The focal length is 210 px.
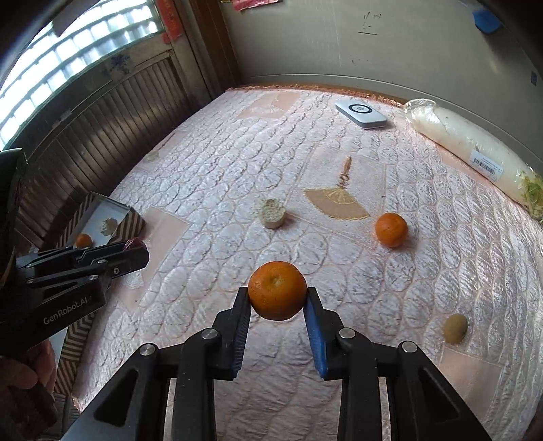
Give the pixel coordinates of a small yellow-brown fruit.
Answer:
(455,327)

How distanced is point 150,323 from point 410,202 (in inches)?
12.43

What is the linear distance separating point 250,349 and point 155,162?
1.263 ft

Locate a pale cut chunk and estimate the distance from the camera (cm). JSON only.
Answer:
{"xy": [270, 213], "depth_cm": 20.8}

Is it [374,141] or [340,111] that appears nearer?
[374,141]

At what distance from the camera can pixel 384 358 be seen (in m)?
0.06

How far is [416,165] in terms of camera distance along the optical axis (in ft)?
0.74

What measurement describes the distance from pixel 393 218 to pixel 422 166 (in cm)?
14.0

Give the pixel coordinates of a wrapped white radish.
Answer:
[475,156]

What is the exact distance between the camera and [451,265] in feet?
0.50

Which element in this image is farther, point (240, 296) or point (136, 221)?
point (136, 221)

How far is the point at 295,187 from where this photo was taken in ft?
0.78

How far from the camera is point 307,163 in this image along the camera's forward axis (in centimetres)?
25.8

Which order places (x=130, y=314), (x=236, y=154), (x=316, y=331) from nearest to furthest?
(x=316, y=331) → (x=130, y=314) → (x=236, y=154)

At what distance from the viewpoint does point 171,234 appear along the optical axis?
0.24 m

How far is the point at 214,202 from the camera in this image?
0.25 m

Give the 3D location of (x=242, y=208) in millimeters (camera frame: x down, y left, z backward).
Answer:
(-37, 35, -235)

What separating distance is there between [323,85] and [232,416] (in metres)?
0.65

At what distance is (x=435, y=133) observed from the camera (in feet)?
0.72

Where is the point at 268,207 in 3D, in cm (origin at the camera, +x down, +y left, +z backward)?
(-3.4, 0.4, -21.1)
